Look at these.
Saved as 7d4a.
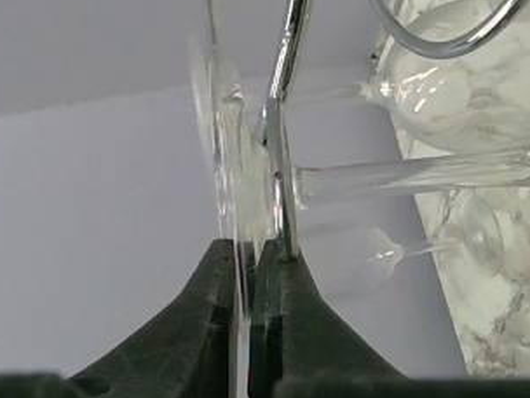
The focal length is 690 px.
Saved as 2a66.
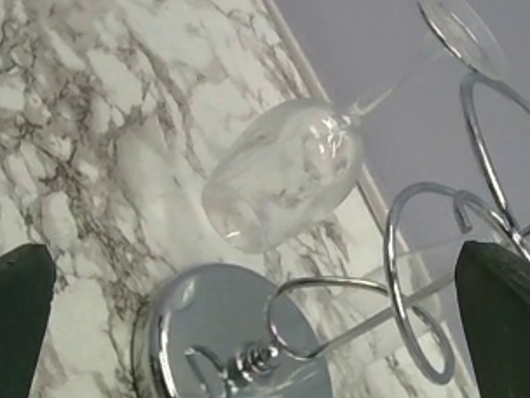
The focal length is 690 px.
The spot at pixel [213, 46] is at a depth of 63.5 cm.
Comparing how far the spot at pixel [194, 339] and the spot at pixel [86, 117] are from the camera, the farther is the spot at pixel [86, 117].
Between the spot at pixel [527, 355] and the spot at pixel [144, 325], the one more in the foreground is the spot at pixel [527, 355].
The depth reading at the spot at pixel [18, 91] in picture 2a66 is 44.7 cm.
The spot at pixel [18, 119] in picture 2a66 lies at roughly 43.4 cm from the camera.
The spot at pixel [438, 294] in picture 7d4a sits 73.1 cm from the camera.
